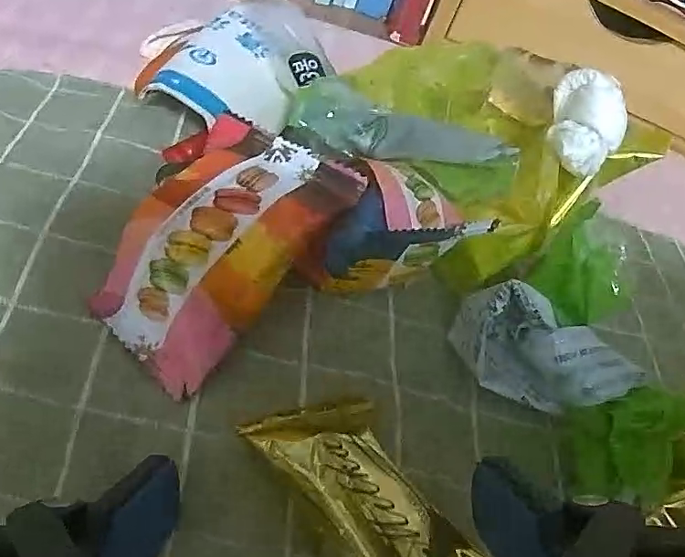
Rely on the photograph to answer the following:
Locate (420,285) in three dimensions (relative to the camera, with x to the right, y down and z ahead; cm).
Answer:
(2.8, 0.2, 24.6)

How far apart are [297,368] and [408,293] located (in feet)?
0.189

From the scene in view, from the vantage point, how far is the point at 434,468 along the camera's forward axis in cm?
19.3

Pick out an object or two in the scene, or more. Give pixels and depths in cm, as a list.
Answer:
- gold wrapper (374, 514): 15.6 cm
- macaron wrapper (200, 249): 18.8 cm
- white tissue ball (588, 117): 26.8 cm
- yellow-green bag (437, 81): 29.8 cm
- grey crumpled wrapper (538, 350): 20.7 cm

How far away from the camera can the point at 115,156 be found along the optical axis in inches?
9.65

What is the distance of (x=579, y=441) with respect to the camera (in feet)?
0.653

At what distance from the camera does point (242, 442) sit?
0.585 ft

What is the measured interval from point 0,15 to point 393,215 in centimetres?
24.6

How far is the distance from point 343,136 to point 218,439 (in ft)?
0.379

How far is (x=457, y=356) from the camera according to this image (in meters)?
0.229

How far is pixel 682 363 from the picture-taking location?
0.887 feet

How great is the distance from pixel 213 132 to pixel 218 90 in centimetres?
4.5

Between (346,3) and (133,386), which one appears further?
(346,3)

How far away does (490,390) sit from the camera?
0.215 meters

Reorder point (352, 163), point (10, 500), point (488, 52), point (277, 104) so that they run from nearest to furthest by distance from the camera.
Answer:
point (10, 500) < point (352, 163) < point (277, 104) < point (488, 52)

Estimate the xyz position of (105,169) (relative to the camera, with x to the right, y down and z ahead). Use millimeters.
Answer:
(-86, -40, 238)

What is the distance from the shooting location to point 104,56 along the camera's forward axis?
0.976 ft

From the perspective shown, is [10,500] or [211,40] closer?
[10,500]
